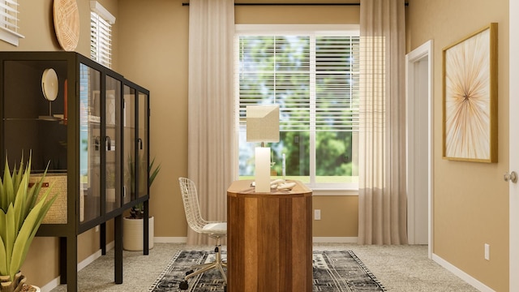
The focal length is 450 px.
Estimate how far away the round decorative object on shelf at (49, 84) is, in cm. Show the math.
Edges: (49, 68), (49, 101)
True size ≈ 22.0 cm
Size in pixels = 101 − 68 = 33 px
Distance = focal length × true size / size in pixels = 450 × 22.0 / 33 = 300.0 cm
